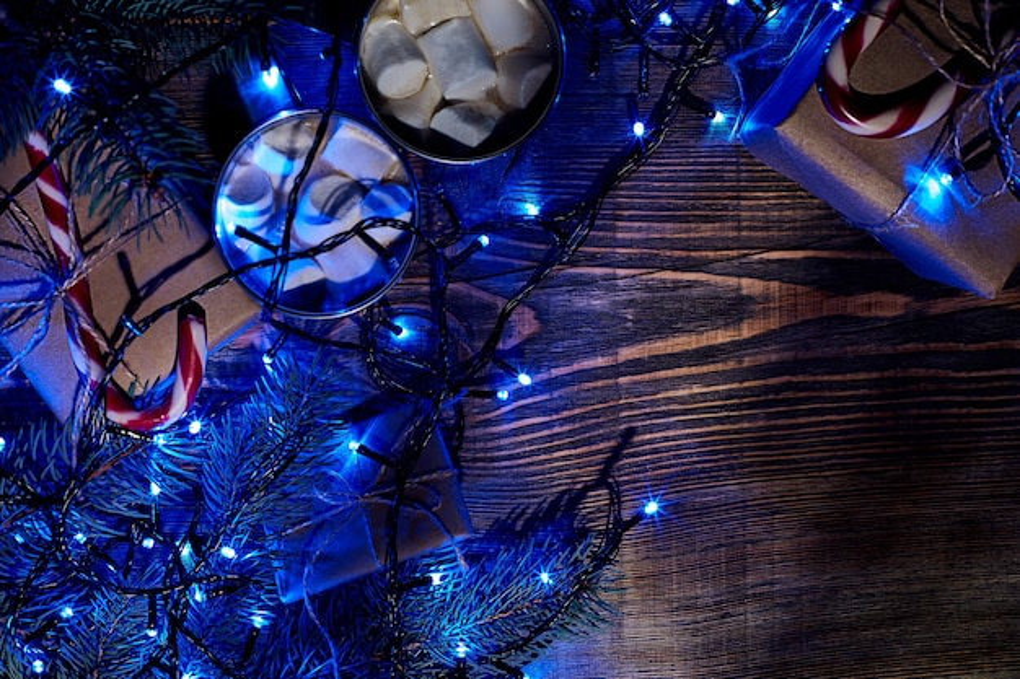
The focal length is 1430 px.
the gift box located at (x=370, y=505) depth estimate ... 59.3 centimetres
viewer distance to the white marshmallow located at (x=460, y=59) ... 57.7 centimetres
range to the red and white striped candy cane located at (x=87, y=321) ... 55.4 centimetres
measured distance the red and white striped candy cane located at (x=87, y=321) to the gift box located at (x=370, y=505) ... 13.6 centimetres
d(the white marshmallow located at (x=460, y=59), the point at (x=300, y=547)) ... 21.1 centimetres
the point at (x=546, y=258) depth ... 61.9 centimetres
